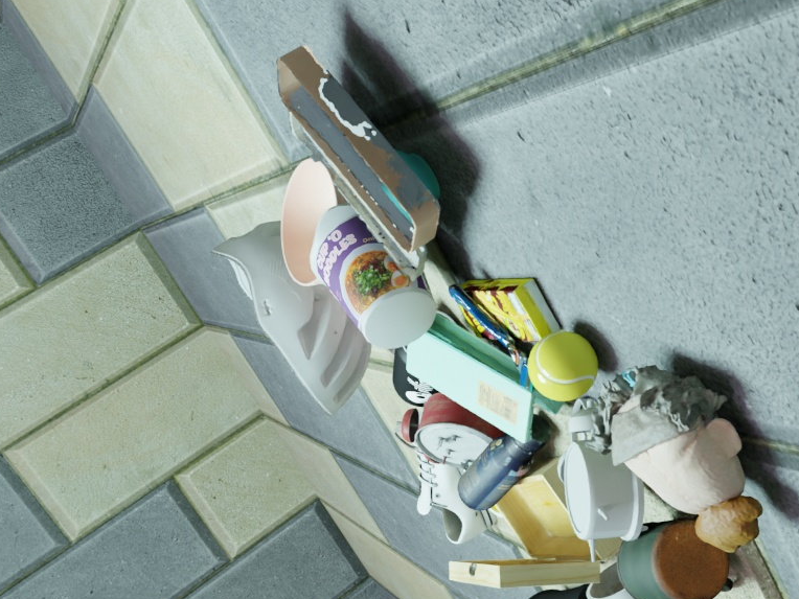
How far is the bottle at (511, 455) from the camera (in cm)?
114.1
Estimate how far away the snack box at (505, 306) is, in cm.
98.1
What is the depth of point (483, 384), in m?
1.000
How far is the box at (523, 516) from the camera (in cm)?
119.9
